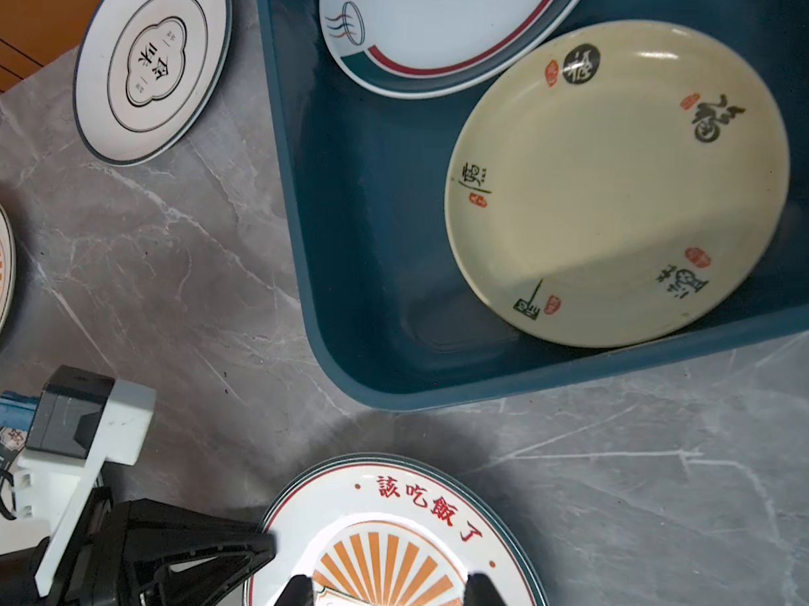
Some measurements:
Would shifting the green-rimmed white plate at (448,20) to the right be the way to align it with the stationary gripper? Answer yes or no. no
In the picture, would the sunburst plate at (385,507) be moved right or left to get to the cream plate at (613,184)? right
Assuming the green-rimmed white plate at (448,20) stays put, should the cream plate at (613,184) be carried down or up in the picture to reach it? up
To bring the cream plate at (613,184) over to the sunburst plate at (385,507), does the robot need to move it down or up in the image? down
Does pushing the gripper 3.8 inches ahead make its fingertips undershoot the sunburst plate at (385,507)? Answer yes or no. yes
